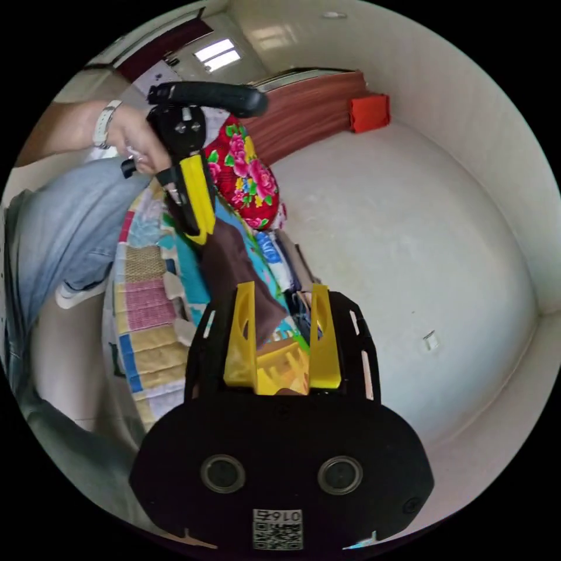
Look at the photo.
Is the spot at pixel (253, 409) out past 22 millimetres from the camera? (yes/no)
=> yes
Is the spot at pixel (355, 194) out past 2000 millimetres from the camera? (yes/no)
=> no
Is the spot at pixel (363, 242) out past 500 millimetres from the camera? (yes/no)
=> yes
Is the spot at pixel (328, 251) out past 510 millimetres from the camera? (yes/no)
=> yes
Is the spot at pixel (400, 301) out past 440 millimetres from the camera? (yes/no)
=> yes
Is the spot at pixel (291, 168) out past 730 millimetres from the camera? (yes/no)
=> yes
